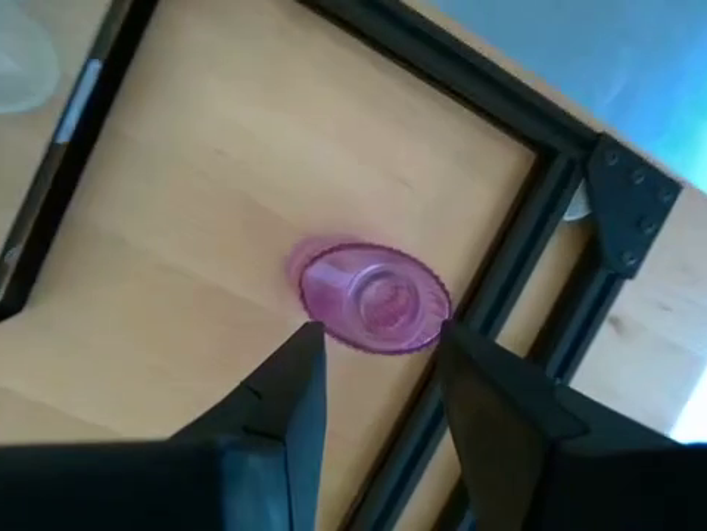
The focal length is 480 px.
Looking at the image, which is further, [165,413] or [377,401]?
[377,401]

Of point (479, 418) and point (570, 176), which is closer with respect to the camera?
point (479, 418)

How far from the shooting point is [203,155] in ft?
0.784

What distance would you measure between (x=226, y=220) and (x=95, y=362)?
0.324ft

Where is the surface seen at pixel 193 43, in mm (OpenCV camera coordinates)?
(-78, -109, 231)

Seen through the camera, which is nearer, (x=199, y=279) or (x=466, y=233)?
(x=199, y=279)

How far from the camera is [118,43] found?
224 mm

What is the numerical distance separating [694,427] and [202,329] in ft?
1.075

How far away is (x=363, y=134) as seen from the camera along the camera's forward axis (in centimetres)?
25.4

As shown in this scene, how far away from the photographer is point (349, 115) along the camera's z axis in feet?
0.824

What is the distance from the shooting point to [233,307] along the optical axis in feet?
0.823

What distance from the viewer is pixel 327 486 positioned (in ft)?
0.896

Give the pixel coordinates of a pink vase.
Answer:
(373,300)

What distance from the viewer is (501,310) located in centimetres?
26.4

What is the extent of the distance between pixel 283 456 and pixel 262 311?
0.204m

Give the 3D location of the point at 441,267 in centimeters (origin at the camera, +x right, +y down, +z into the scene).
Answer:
(4.9, 0.1, 27.2)

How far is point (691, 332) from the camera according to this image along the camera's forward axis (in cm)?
31.4

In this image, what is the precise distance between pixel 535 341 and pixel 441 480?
100 mm
